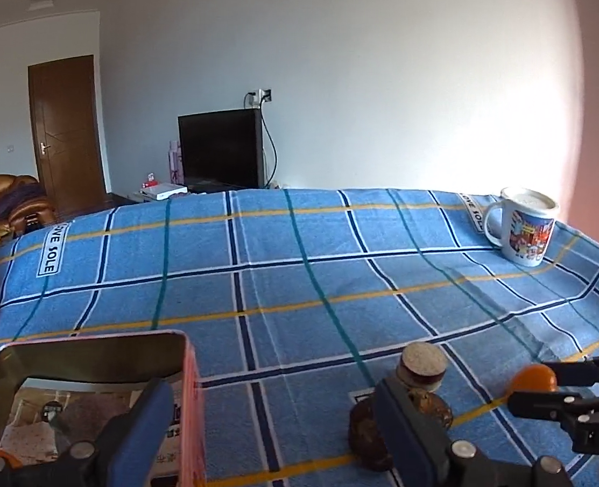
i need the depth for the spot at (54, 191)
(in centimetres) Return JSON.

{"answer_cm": 324.6}

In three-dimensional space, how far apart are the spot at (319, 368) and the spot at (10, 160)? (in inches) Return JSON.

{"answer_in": 168.7}

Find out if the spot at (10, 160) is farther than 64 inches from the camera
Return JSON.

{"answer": true}

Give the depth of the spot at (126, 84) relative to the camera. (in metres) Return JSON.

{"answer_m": 2.791}

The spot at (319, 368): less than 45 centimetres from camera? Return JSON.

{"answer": true}

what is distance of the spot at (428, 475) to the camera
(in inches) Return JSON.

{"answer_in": 2.3}

